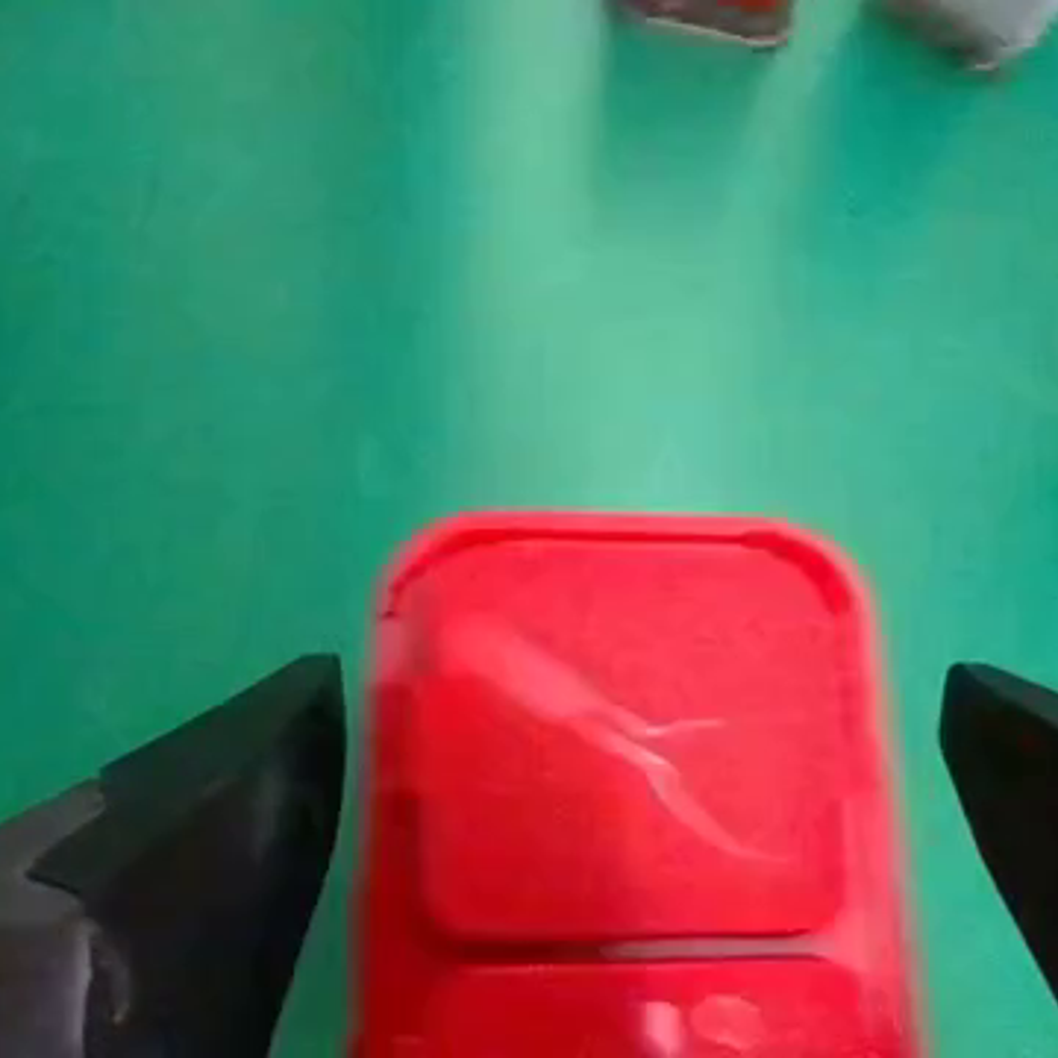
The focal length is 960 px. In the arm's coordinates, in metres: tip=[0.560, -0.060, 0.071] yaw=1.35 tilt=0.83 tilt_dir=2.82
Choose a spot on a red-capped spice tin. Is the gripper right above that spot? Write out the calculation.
Red-capped spice tin: at (624, 768)
Spot straight below the gripper: (655, 697)
Error right in the picture ≈ -0.007 m
Error up in the picture ≈ -0.013 m
Picture right, in the arm's axes = (cos(yaw), sin(yaw)) = (cos(1.35), sin(1.35)) = (0.219, 0.976)
Picture up, in the arm's axes = (-sin(yaw), cos(yaw)) = (-0.976, 0.219)
Move = error right × picture right + error up × picture up = -0.007 × (0.219, 0.976) + (-0.013) × (-0.976, 0.219) = (0.011, -0.010) m
New position = tip + move = (0.560, -0.060) + (0.011, -0.010) = (0.571, -0.070) m
Length of the move = √(0.011² + (-0.010)²) = 0.015 m
Lined up (within 0.02 m)? 0.015 < 0.02, so yes
